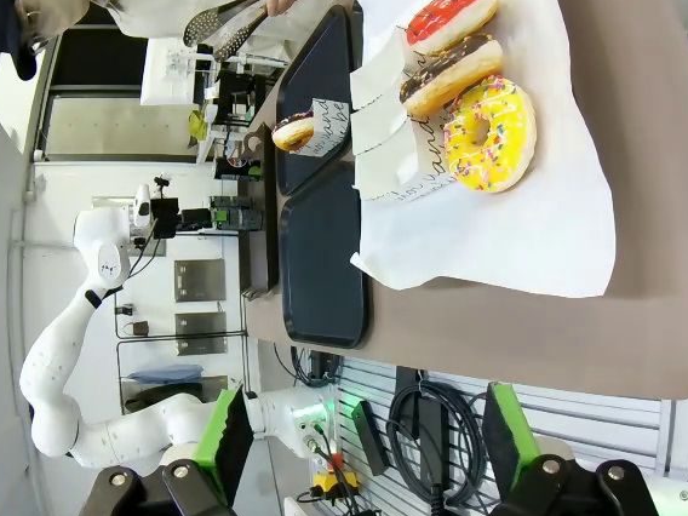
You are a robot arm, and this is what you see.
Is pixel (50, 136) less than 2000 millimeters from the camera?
no
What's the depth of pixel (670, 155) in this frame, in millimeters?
Approximately 217 millimeters.
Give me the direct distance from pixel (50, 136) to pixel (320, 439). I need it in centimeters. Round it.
My estimate is 387 centimeters.
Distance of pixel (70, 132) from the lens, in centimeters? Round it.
Looks like 340 centimeters.
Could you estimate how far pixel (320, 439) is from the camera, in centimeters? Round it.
Estimated at 99 centimeters.
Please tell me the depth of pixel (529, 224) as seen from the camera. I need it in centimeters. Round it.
Pixel (529, 224) sits about 29 centimeters away.
